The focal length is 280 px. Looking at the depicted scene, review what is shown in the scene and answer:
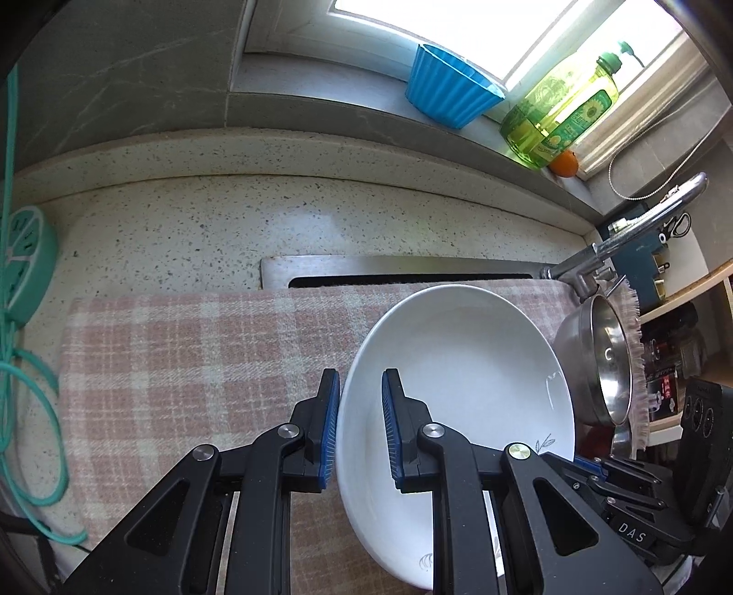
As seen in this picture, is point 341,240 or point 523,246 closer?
point 341,240

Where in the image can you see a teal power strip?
(28, 261)

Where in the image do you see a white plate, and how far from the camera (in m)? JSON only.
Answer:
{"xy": [467, 375], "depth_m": 0.163}

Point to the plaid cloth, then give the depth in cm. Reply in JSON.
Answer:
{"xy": [183, 366], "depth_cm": 13.5}

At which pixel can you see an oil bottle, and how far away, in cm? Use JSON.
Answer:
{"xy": [559, 115], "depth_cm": 23.8}

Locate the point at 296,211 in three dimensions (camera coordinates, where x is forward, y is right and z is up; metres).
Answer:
(0.242, -0.059, 0.084)

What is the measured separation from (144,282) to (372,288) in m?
0.178

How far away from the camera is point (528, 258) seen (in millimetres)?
372

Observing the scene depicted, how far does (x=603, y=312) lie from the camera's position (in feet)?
0.765

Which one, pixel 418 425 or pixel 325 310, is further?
pixel 325 310

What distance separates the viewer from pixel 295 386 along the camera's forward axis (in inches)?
6.16

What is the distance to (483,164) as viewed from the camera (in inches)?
11.96

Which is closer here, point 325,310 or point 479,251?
point 325,310

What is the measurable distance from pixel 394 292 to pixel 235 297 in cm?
11.5

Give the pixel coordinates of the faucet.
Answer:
(642, 220)

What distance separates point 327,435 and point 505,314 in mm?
141

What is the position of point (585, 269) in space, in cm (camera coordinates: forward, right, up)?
(30.1, 31.3, 4.8)

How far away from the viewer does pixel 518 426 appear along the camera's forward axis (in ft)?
0.529

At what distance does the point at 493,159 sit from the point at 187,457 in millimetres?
393

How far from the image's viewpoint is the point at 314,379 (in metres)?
0.162

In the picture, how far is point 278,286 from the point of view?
205 mm

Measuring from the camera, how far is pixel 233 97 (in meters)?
0.165

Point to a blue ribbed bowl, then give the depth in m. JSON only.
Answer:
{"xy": [451, 92], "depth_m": 0.209}
